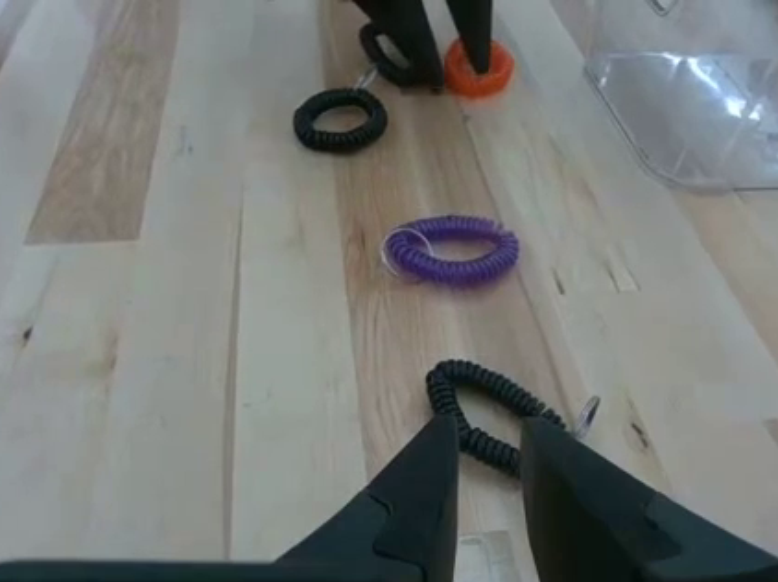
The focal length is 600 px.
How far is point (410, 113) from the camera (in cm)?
33.9
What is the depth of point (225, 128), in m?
0.314
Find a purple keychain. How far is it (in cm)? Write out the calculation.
Location: (406, 249)
Edge pixels: (382, 251), (518, 251)
Apparent size = 518 - 382 = 136 px
Real size ~ 6.0 cm
Depth = focal length * real size / apparent size = 600 * 6.0 / 136 = 26.5 cm
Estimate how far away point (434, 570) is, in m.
0.064
